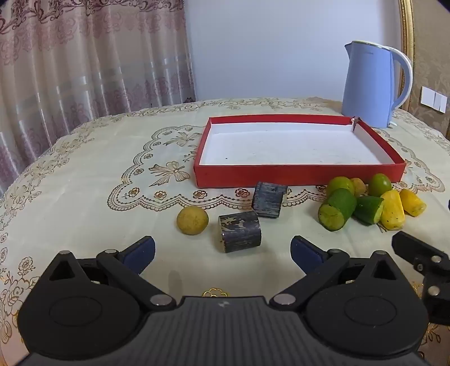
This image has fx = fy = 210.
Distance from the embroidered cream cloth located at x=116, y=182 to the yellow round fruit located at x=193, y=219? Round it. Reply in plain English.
Straight-line distance, the yellow round fruit located at x=193, y=219 to the embroidered cream cloth located at x=116, y=182: 7 inches.

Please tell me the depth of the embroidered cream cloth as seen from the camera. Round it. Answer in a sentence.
The embroidered cream cloth has a depth from the camera of 12 inches.

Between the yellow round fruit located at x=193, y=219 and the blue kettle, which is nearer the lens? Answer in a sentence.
The nearer to the camera, of the blue kettle and the yellow round fruit located at x=193, y=219, is the yellow round fruit.

